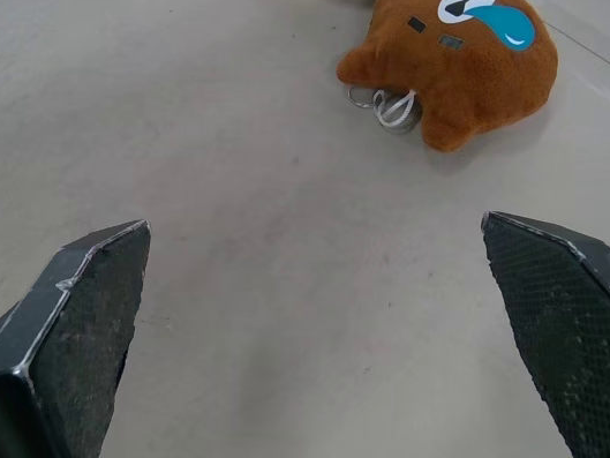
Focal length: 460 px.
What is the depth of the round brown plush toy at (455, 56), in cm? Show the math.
Actual size ≈ 9.2 cm
Edges: (378, 0), (531, 112)
Size in the image = √((531 − 378)² + (112 − 0)²) = 190 px
Depth = focal length × actual size ÷ size in the image = 460 × 9.2 ÷ 190 = 22.3 cm
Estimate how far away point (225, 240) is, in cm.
19.3
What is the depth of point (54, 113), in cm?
21.8
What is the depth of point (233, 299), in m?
0.179
